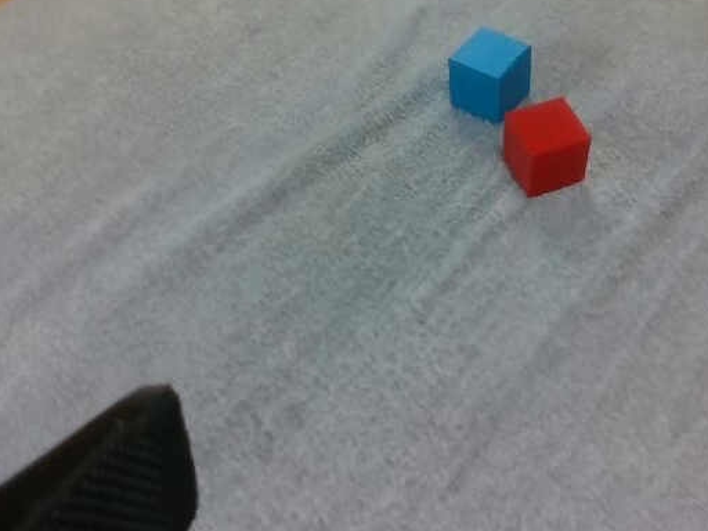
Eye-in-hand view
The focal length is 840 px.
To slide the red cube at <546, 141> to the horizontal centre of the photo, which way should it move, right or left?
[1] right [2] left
2
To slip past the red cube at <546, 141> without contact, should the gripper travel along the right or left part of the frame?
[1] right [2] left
2
